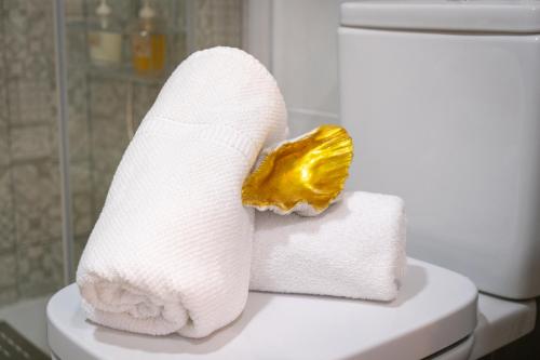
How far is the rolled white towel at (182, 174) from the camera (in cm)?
74.8
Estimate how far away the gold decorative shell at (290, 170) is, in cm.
83.1
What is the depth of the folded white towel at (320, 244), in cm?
82.8
